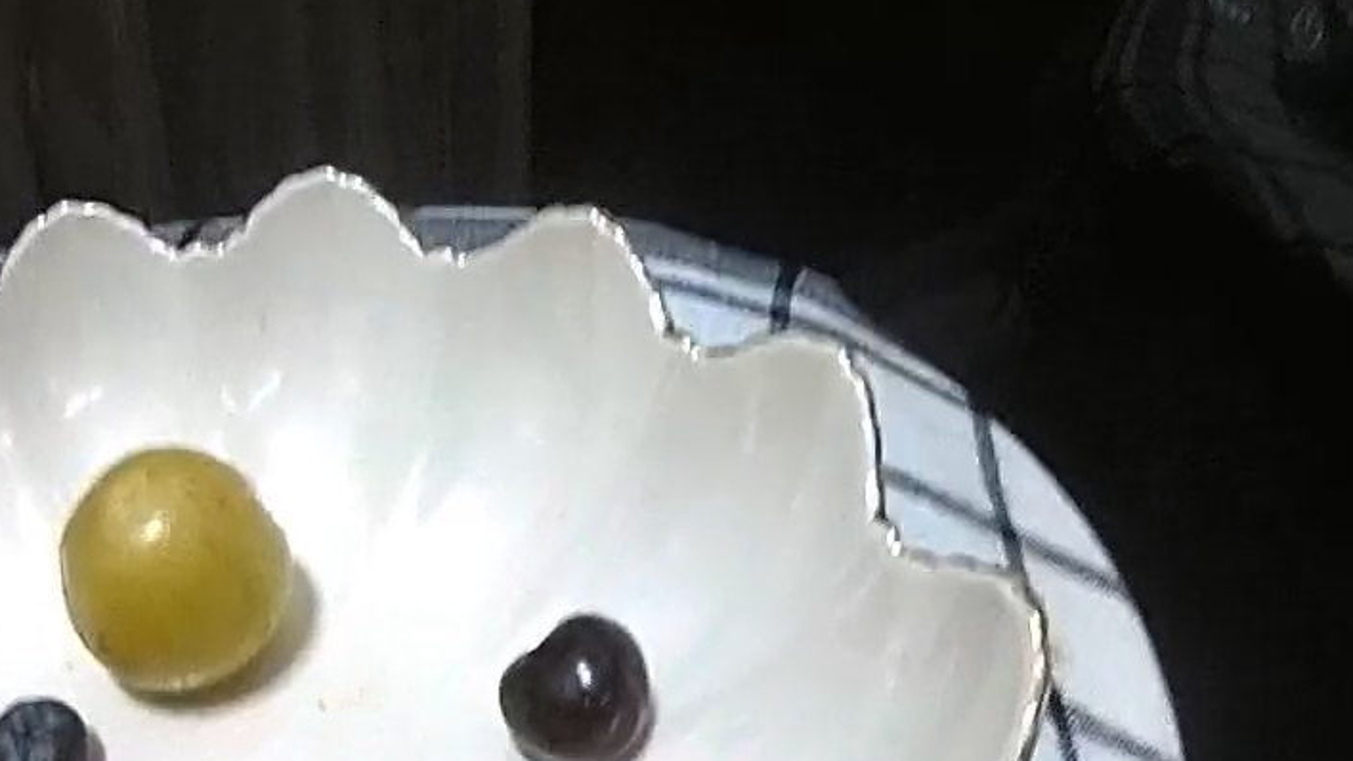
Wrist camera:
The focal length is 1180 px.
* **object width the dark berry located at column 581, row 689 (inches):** 1.1
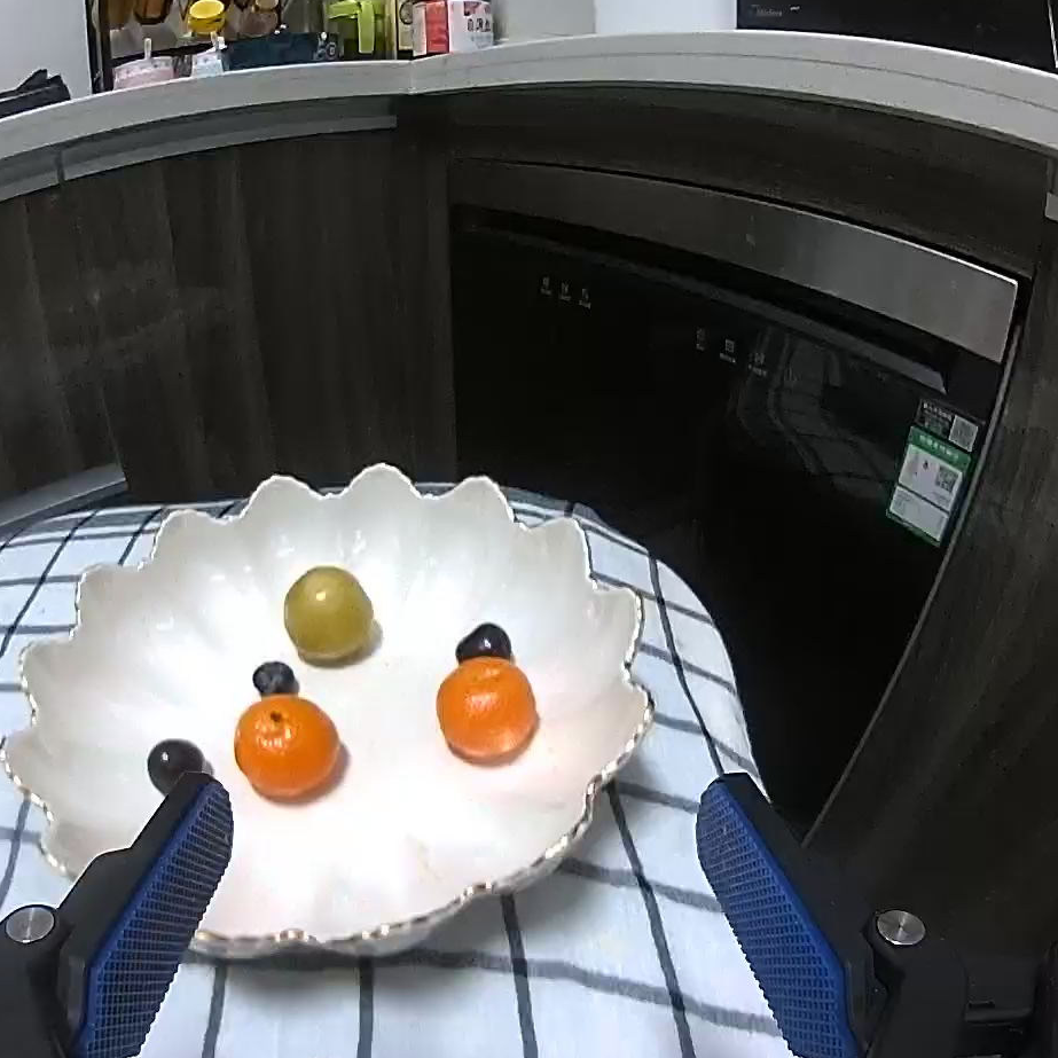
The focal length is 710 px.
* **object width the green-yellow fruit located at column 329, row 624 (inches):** 1.8
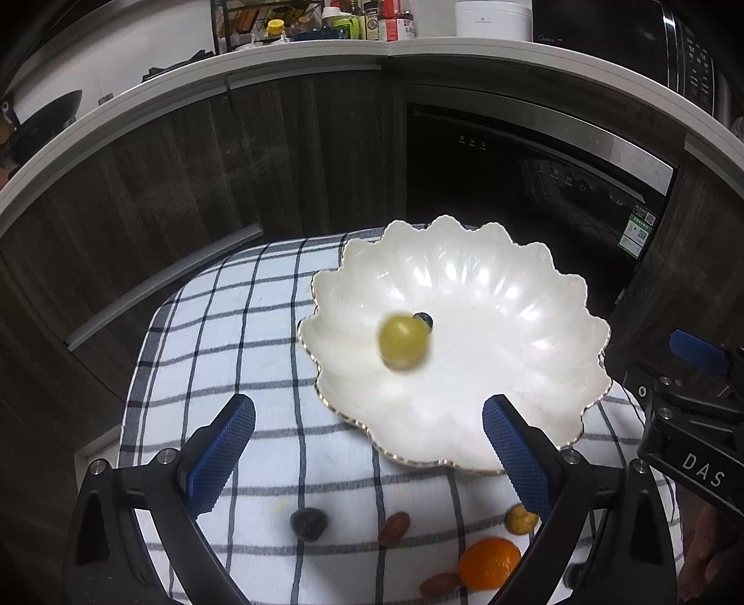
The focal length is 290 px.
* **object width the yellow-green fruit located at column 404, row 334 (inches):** 1.7
